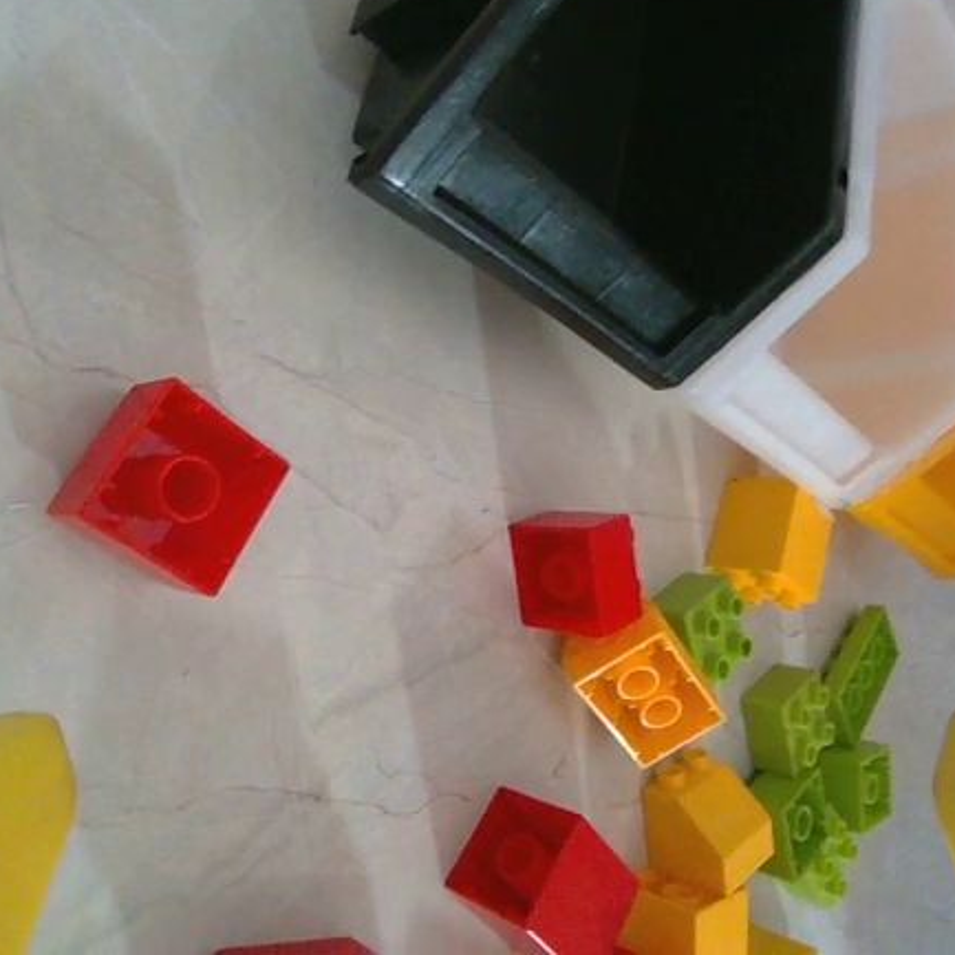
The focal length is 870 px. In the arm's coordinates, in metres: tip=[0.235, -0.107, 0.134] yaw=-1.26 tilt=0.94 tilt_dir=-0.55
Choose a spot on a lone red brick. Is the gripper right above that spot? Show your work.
Lone red brick: at (168, 481)
Spot straight below the gripper: (78, 646)
Error right in the picture: about 0.010 m
Error up in the picture: about 0.034 m
Picture right, in the arm's axes = (cos(yaw), sin(yaw)) = (cos(-1.26), sin(-1.26)) = (0.306, -0.952)
Picture up, in the arm's axes = (-sin(yaw), cos(yaw)) = (0.952, 0.306)
Move = error right * picture right + error up * picture up = 0.010 * (0.306, -0.952) + 0.034 * (0.952, 0.306) = (0.035, 0.001) m
Target = tip + move = (0.235, -0.107) + (0.035, 0.001) = (0.270, -0.106) m
Length of the move = sqrt(0.035^2 + 0.001^2) = 0.035 m
Lined up (within 0.02 m)? 0.035 >= 0.02, so no
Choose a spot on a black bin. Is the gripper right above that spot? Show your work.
Black bin: at (530, 228)
Spot straight below the gripper: (78, 646)
Error right in the picture: about 0.085 m
Error up in the picture: about 0.095 m
Picture right, in the arm's axes = (cos(yaw), sin(yaw)) = (cos(-1.26), sin(-1.26)) = (0.306, -0.952)
Picture up, in the arm's axes = (-sin(yaw), cos(yaw)) = (0.952, 0.306)
Move = error right * picture right + error up * picture up = 0.085 * (0.306, -0.952) + 0.095 * (0.952, 0.306) = (0.116, -0.052) m
Target = tip + move = (0.235, -0.107) + (0.116, -0.052) = (0.351, -0.159) m
Length of the move = sqrt(0.116^2 + (-0.052)^2) = 0.127 m
Lined up (within 0.02 m)? 0.127 >= 0.02, so no
